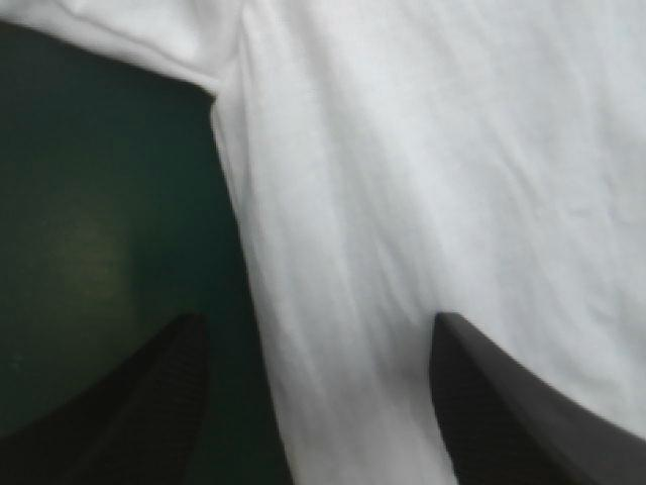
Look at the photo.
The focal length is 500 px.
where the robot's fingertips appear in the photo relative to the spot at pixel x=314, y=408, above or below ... above
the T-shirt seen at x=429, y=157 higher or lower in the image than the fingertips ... higher
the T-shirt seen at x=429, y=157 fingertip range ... 2.0 in
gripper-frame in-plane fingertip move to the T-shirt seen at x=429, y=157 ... right by 1.0 in; up by 1.7 in
